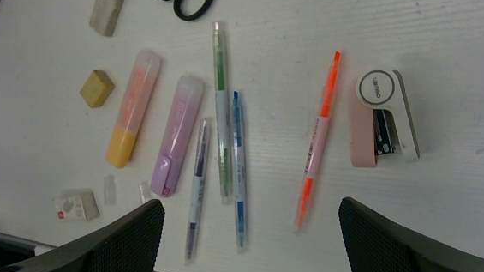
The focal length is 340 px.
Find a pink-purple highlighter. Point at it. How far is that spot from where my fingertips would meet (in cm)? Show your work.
Where the fingertips would meet: at (251, 198), depth ~ 14.9 cm
Pink-purple highlighter: at (189, 90), depth ~ 28.3 cm
Ahead = object depth - fingertip depth = 28.3 - 14.9 = 13.4 cm
Right of the fingertips ~ -5.3 cm
Down from the fingertips ~ -7.4 cm
Straight-line distance = sqrt(ahead**2 + right**2 + down**2) = sqrt(13.4**2 + (-5.3)**2 + (-7.4)**2) = 16.2 cm
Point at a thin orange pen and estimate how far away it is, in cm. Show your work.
Pixel: (317, 148)
Edge pixels: (300, 228), (337, 51)
Apparent span = sqrt((337 - 300)**2 + (228 - 51)**2) = 181 px
Real span ~ 14.0 cm
Depth = focal length * real span / apparent span = 340 * 14.0 / 181 = 26.3 cm
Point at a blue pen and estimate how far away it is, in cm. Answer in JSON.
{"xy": [236, 101], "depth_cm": 27.3}
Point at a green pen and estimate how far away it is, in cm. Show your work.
Pixel: (219, 47)
Edge pixels: (218, 23), (227, 201)
Apparent span = sqrt((227 - 218)**2 + (201 - 23)**2) = 178 px
Real span ~ 15.0 cm
Depth = focal length * real span / apparent span = 340 * 15.0 / 178 = 28.7 cm
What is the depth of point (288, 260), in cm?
29.2
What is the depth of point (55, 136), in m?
0.388
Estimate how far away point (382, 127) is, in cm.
21.5
